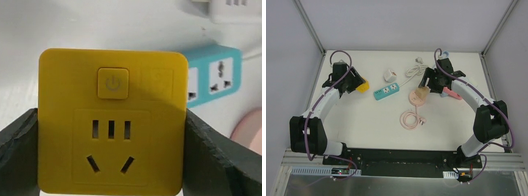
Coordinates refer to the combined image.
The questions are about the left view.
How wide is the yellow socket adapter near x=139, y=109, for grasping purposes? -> 5.6 cm
